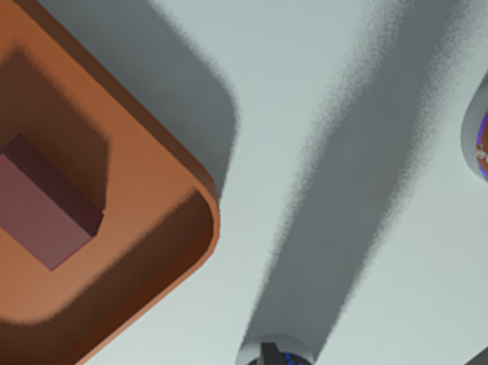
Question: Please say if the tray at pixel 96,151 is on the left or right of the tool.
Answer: For the tray at pixel 96,151, it's left.

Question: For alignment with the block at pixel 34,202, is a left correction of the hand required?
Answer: yes

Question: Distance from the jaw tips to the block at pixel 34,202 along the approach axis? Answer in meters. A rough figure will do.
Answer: 0.11 m forward.

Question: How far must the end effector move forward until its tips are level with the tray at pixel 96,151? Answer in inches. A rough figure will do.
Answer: Estimated 5 in.

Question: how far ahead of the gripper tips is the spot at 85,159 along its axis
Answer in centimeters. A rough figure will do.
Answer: About 13 cm, forward only.

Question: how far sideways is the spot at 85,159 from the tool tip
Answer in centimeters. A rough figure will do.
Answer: Looks like 3 cm to the left.

